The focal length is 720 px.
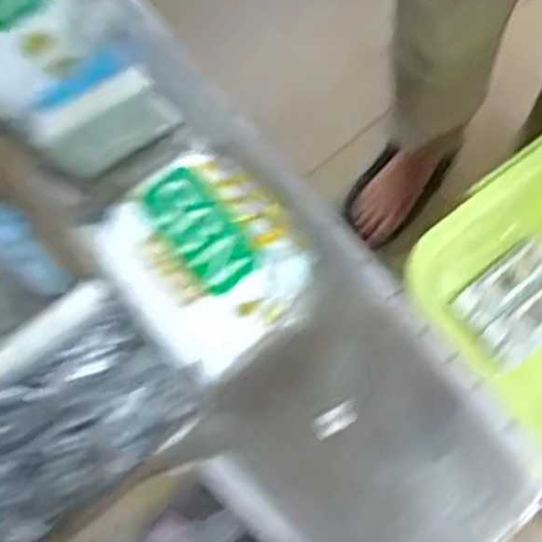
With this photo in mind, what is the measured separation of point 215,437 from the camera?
0.597 metres

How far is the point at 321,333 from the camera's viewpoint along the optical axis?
594 mm

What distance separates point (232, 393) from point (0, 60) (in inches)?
12.02

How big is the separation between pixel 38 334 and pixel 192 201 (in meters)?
0.149

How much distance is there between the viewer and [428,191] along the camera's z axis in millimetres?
1337

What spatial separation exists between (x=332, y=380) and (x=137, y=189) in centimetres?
21.0

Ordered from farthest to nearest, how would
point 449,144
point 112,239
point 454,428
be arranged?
1. point 449,144
2. point 112,239
3. point 454,428

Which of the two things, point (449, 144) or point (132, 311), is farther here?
point (449, 144)

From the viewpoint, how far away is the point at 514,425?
51.3cm

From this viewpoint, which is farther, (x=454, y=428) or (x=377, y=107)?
(x=377, y=107)

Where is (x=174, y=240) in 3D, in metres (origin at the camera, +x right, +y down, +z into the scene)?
(-0.067, -0.024, 0.546)

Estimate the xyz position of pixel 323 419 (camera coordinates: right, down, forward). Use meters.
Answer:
(0.043, 0.112, 0.559)

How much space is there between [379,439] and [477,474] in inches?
3.02

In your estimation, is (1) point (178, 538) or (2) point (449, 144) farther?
(2) point (449, 144)

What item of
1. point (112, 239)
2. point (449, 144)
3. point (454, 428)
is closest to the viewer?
point (454, 428)

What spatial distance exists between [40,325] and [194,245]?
0.427ft

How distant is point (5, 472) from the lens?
56.5cm

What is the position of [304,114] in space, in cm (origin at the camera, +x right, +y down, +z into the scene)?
(7.2, -32.2, 146.6)

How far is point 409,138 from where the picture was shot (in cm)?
136.5

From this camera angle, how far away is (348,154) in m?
1.444

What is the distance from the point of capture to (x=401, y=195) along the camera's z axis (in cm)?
134.6

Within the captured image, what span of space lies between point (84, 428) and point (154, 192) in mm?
178

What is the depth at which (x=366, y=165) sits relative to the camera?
1.437 m
